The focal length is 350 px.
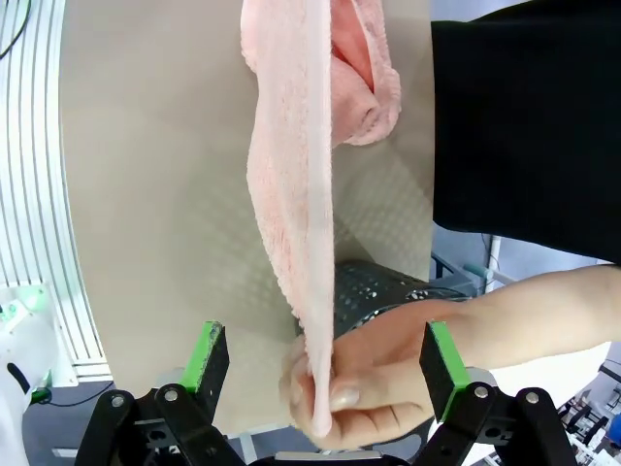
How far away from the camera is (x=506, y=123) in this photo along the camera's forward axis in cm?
42.4

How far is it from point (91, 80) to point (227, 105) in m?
0.20

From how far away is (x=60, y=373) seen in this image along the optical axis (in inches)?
22.81

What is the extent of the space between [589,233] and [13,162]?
3.055 feet

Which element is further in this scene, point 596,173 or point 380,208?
point 380,208

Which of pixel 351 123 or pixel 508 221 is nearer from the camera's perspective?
pixel 351 123

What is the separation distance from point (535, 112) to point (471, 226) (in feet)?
0.83

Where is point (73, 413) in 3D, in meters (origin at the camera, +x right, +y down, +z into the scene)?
(-1.265, 0.921, 1.387)

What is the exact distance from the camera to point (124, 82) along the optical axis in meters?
0.40

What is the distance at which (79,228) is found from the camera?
430mm

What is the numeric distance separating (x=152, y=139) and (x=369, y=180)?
338 millimetres

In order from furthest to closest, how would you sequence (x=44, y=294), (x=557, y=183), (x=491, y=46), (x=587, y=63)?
(x=44, y=294) → (x=491, y=46) → (x=557, y=183) → (x=587, y=63)

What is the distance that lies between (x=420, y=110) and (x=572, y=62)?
11.34 inches

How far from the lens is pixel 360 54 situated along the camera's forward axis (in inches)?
16.46

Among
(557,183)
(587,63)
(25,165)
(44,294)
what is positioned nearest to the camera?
(587,63)

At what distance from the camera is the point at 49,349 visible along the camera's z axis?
0.53m

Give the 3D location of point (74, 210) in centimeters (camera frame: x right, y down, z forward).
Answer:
(-34.1, -4.2, 42.2)

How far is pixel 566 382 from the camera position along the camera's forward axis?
107.5 cm

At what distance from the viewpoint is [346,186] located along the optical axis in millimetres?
549

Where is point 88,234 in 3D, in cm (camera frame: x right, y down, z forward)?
(-32.3, -0.7, 43.7)

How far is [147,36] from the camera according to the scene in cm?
39.6

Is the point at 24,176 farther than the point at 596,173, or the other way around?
the point at 24,176

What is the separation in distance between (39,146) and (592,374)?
2.13 meters
